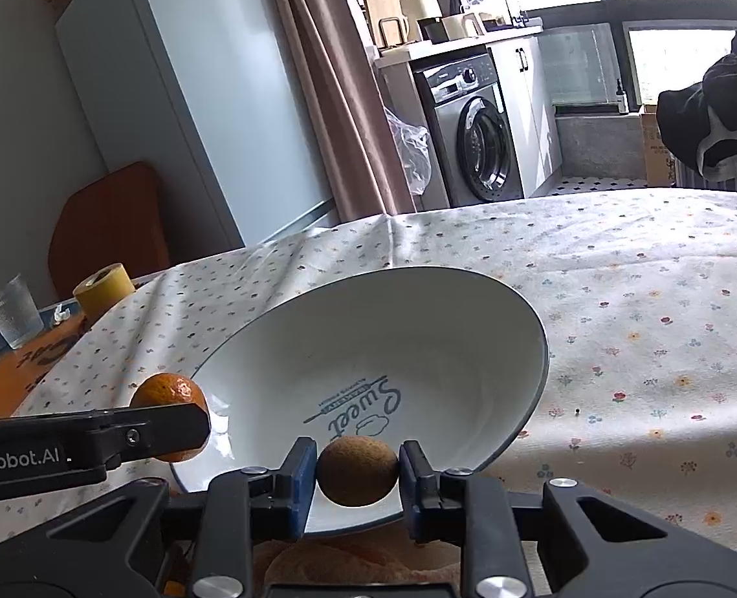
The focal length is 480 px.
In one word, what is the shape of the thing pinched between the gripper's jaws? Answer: Round
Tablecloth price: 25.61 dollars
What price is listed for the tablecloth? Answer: The tablecloth is listed at 25.61 dollars.
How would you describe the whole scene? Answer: A black gripper holds a round brown object in front of a white bowl on a table covered with a flowered cloth. An orange sits beside the bowl, partly hidden by a black bar. Behind the table are a tall pale cabinet, a pinkish-brown curtain and a front-loading washing machine under a counter.
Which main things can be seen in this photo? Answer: A white bowl, an orange, a round brown object in a gripper, a roll of yellow tape, a flowered tablecloth, a curtain and a washing machine are in view.
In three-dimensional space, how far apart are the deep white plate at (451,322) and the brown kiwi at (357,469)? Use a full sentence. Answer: The distance from the deep white plate at (451,322) to the brown kiwi at (357,469) is 7 inches.
